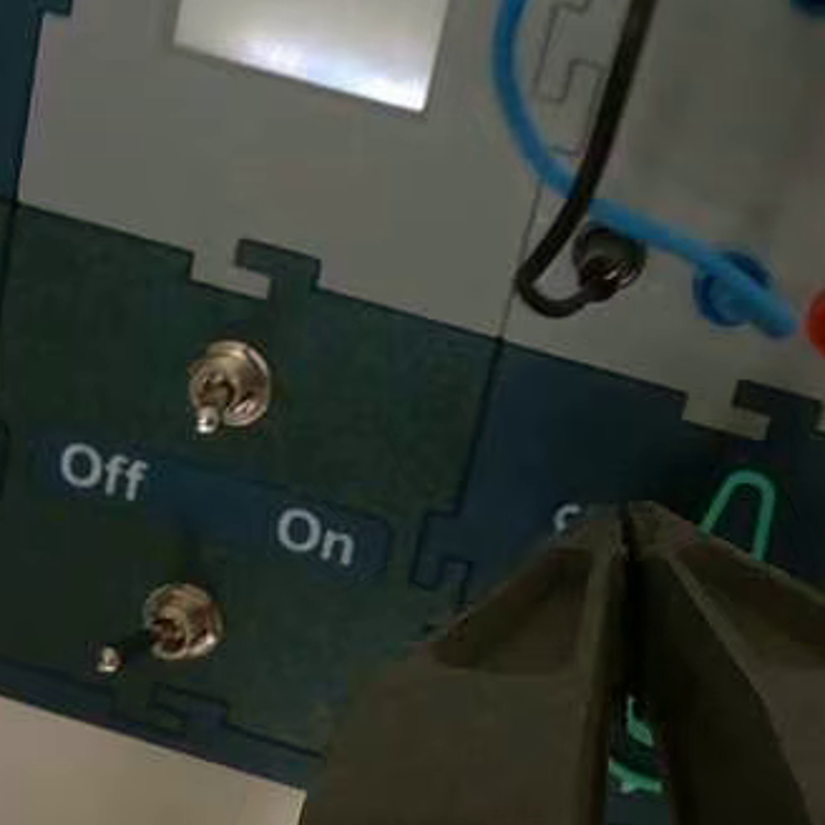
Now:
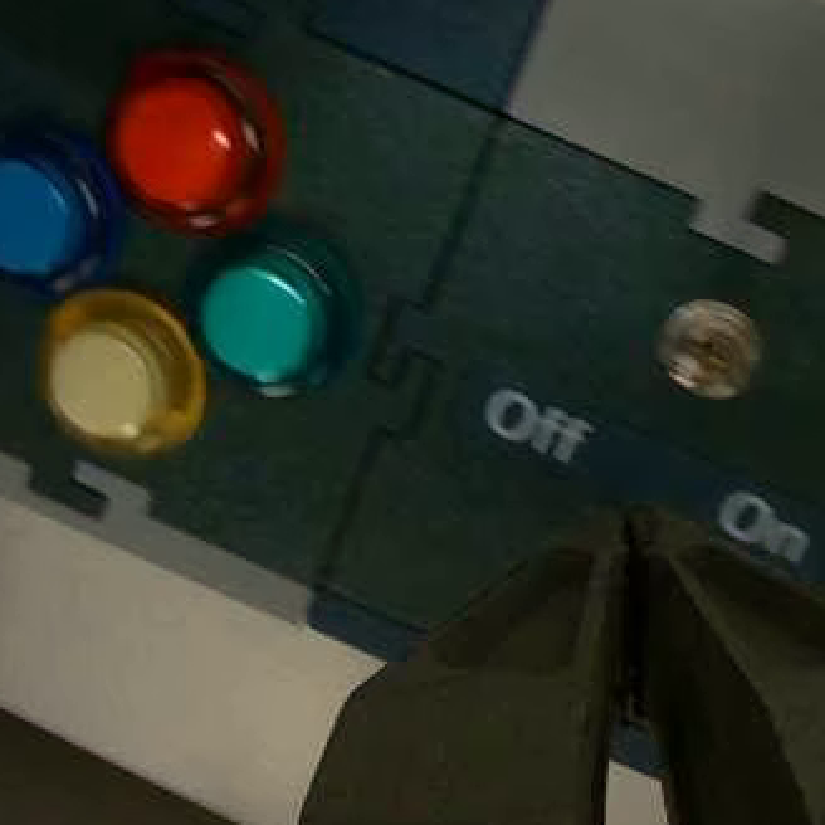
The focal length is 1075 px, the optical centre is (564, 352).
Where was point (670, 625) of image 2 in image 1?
on the gripper
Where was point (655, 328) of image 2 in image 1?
[182, 370]
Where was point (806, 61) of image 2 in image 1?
[252, 121]
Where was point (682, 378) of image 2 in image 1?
[215, 412]
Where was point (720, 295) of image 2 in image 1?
[230, 334]
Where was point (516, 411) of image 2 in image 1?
[84, 460]
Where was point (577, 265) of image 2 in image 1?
[103, 324]
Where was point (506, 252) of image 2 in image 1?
[43, 321]
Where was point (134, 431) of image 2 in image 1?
out of view
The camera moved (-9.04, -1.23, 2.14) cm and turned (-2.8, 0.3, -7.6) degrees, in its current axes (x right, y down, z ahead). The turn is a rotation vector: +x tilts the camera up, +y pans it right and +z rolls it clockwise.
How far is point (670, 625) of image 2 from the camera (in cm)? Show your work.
Same point in image 1: it moves with the camera, so can't triangulate
Depth by eye ≈ 11.1 cm
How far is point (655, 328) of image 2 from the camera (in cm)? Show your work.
Same point in image 1: (182, 370)
Lens distortion: small
Without the rotation = (182, 370) rotated by (2.8, -0.3, 7.6) degrees = (180, 266)
Disparity in x = 180 − 655 = -475 px
Pixels from centre = 180 − 564 = -384 px
Depth = (focal length × move right − pixels from centre × move ahead) ÷ disparity = (1075 × (-9.04) − (-384) × 2.14) ÷ (-475) = (-9718 − (-821.76)) ÷ (-475) = -8896.24 ÷ (-475) = 18.7 cm
